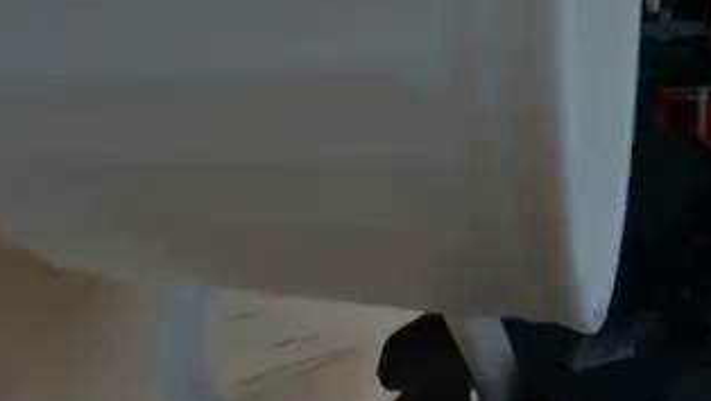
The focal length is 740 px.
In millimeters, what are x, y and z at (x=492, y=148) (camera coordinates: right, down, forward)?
(13, -5, 66)

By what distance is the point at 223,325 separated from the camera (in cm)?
17.3

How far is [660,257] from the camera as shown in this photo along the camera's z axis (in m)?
0.153

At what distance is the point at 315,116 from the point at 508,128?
1.8cm

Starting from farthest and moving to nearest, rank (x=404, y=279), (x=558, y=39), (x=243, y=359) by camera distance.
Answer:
(x=243, y=359) > (x=404, y=279) > (x=558, y=39)

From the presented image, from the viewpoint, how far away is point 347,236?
0.257 feet

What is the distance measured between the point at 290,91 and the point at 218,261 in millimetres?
27

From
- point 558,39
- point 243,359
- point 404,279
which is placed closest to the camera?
point 558,39

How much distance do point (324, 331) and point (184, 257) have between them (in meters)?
0.133

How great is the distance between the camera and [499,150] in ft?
0.218

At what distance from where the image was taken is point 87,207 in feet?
0.283

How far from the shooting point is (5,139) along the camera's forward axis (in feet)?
0.270

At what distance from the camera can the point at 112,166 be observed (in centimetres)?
8.1

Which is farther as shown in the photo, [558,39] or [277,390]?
[277,390]

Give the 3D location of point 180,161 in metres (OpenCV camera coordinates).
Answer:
(-0.018, -0.004, 0.077)

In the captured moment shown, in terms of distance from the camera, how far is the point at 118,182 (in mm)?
82

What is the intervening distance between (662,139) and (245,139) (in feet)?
0.384

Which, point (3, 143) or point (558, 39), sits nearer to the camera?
point (558, 39)

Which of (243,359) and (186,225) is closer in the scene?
(186,225)

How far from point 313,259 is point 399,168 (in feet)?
0.060

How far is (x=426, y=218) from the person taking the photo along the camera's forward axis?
0.073 metres

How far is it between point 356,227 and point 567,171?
2.2 cm

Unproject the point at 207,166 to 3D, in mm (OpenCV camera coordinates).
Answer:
(-15, -3, 77)
